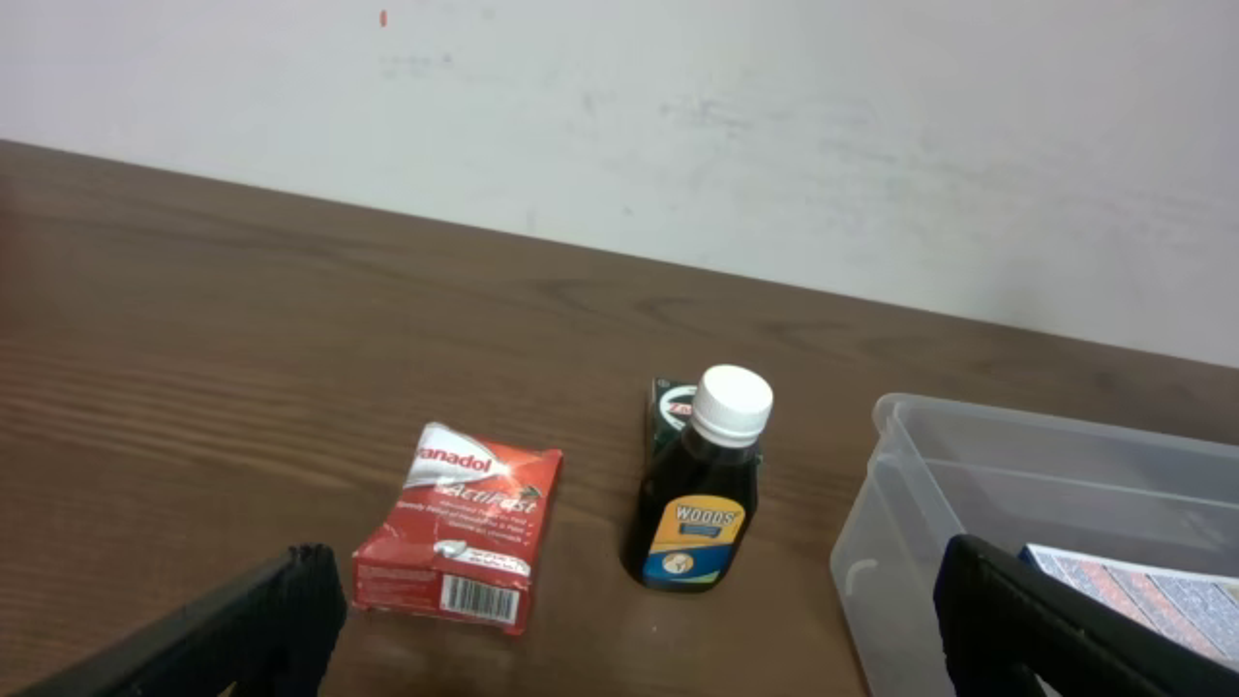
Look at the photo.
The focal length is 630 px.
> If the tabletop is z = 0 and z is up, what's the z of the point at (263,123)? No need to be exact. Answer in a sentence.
Its height is 6 centimeters.
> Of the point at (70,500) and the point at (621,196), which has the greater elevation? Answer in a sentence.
The point at (621,196) is higher.
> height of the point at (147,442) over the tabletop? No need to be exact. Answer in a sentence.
It's 0 centimeters up.
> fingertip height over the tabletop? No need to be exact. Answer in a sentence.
I'd estimate 17 centimeters.
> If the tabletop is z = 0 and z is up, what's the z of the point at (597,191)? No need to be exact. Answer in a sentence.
Its height is 6 centimeters.
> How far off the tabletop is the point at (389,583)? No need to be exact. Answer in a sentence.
It's 2 centimeters up.
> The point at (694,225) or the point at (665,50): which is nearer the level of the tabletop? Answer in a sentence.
The point at (694,225) is lower.
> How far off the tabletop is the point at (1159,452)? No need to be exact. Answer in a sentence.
Its height is 9 centimeters.
